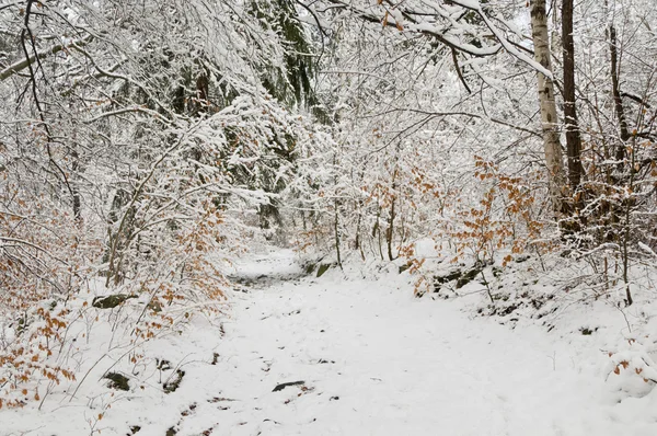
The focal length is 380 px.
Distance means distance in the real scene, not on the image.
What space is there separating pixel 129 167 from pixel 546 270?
6522mm

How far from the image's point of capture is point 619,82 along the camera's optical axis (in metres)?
4.35

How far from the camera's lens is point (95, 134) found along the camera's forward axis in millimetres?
4383

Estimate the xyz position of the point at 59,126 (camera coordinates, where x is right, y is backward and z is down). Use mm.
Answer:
(-2855, -4008, -971)

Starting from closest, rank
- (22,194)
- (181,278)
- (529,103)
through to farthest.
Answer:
(22,194), (181,278), (529,103)

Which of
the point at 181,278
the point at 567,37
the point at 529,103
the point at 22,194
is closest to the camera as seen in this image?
the point at 22,194

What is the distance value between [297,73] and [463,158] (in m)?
3.97

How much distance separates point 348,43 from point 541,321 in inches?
159

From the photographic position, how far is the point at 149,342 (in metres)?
4.84

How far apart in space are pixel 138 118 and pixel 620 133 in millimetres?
6735

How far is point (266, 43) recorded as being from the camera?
11.4ft

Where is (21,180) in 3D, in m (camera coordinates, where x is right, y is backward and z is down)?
(-3.18, -3.91, -0.39)

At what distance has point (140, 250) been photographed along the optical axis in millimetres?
6879

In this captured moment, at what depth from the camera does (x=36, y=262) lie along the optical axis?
3.74m

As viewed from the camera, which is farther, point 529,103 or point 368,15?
point 529,103

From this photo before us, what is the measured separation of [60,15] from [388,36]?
2856mm

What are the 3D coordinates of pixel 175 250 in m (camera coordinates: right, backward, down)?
(-2.44, -6.04, 0.52)

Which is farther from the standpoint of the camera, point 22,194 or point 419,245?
point 419,245

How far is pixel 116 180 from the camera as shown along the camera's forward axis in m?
5.52

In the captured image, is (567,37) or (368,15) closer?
(368,15)

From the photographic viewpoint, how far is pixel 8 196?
14.2 feet

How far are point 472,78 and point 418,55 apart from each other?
6.60ft

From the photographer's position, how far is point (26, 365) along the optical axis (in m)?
3.40
